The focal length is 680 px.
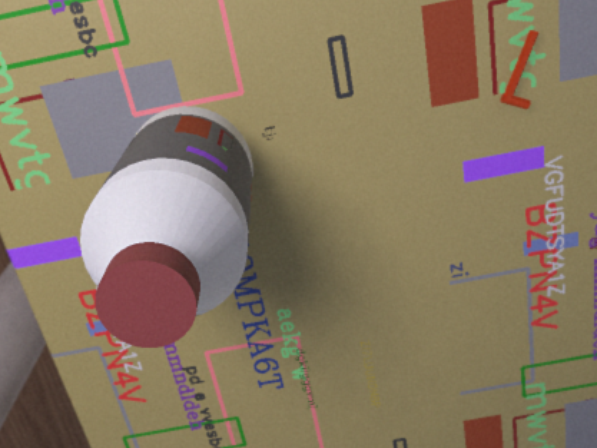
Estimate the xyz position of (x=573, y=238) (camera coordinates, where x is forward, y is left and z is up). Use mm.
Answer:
(343, -138, -7)

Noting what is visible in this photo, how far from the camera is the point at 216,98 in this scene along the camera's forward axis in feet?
1.014

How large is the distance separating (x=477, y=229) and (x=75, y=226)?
0.198 meters

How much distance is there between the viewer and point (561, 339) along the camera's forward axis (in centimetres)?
36.7

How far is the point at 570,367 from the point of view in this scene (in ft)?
1.228

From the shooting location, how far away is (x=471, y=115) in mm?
317

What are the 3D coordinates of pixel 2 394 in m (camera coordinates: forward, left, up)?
(0.667, 0.296, -0.170)

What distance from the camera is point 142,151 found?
0.251 m

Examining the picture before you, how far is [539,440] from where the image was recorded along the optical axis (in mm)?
394

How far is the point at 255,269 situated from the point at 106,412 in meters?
0.123

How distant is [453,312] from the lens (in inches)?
14.08

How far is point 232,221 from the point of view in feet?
0.758
